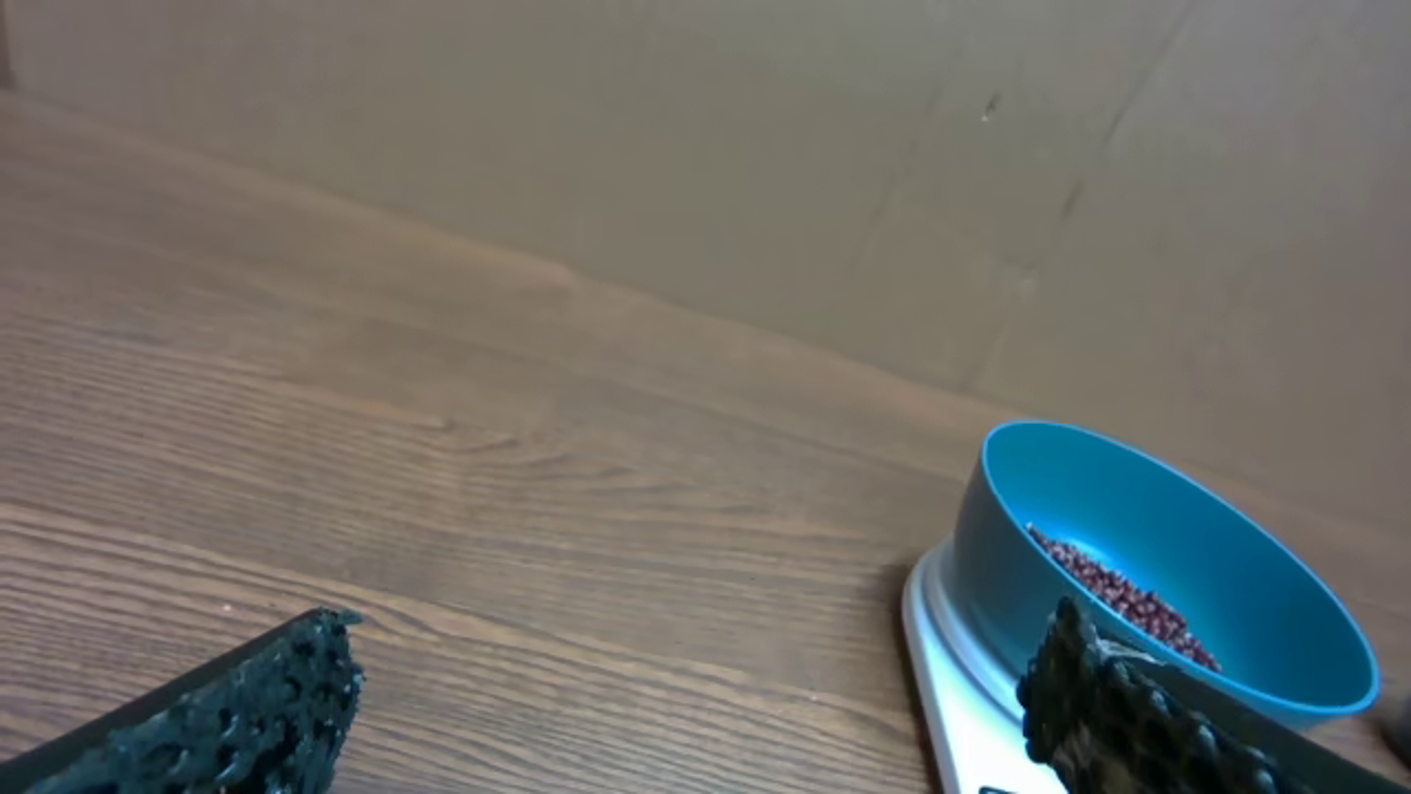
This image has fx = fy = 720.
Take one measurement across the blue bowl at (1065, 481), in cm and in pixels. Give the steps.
True span ≈ 16.9 cm
Edge pixels: (954, 533), (1344, 608)
Apparent span = √((1344 − 954)² + (608 − 533)²) = 397 px
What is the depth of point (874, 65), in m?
0.532
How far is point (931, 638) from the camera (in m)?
0.331
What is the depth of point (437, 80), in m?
0.539
